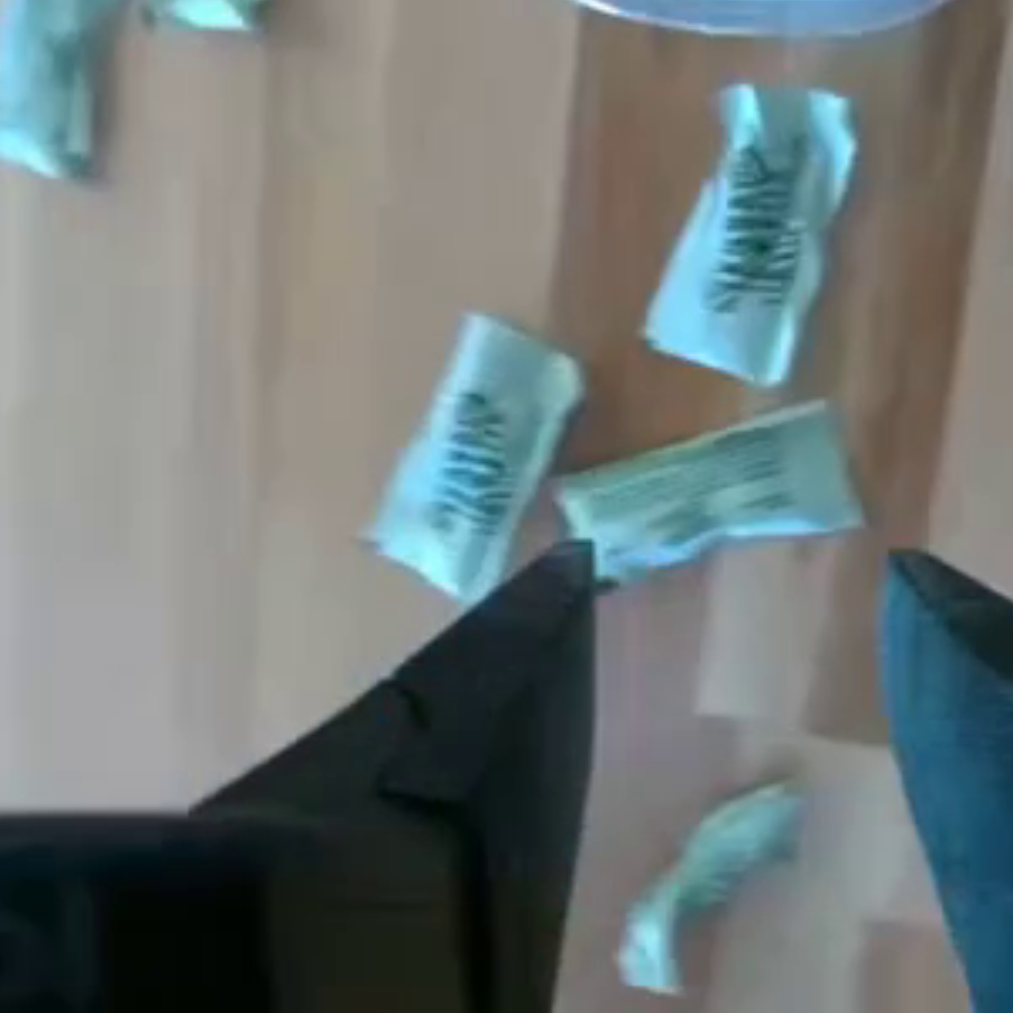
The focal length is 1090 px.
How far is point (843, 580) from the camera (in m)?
0.235
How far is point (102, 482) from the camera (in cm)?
26.8
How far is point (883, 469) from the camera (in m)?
0.231
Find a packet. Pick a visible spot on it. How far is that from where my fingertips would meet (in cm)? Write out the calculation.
Where the fingertips would meet: at (755, 607), depth ≈ 11.0 cm
Packet: at (715, 486), depth ≈ 23.4 cm
Ahead = object depth - fingertip depth = 23.4 - 11.0 = 12.4 cm
Right of the fingertips ≈ 0.3 cm
Down from the fingertips ≈ -0.4 cm
Total distance = √(ahead² + right² + down²) = √(12.4² + 0.3² + (-0.4)²) = 12.4 cm
